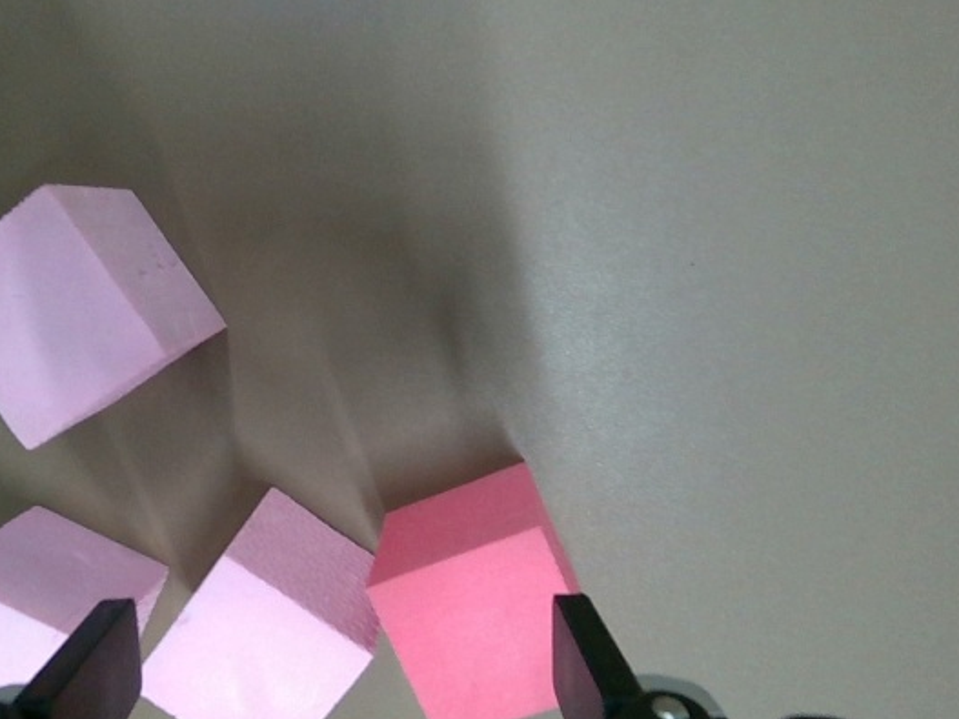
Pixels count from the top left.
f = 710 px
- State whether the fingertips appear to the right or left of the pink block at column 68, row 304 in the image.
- right
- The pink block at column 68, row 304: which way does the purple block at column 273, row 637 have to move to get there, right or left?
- left
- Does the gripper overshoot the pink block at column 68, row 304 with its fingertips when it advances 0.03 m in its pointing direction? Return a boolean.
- false
